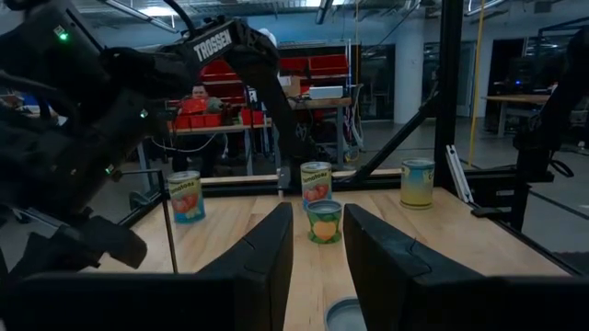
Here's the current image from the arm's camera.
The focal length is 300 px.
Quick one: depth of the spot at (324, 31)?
5.09m.
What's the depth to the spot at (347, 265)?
0.45m.
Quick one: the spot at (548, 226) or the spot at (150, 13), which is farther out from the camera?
The spot at (150, 13).
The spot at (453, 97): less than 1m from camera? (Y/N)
Y.
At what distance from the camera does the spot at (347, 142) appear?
3.55m.
